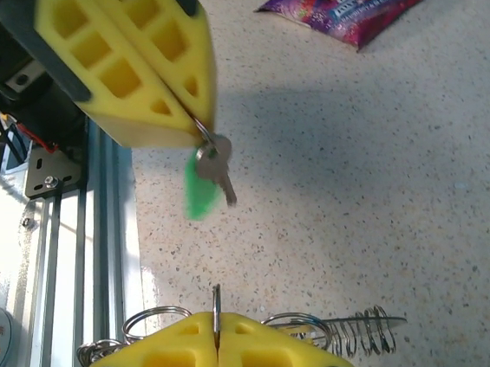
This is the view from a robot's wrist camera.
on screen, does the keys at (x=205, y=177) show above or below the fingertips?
above
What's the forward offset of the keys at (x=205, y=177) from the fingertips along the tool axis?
0.052 meters
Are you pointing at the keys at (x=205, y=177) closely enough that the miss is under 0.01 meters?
no
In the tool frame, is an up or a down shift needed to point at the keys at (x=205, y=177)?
up
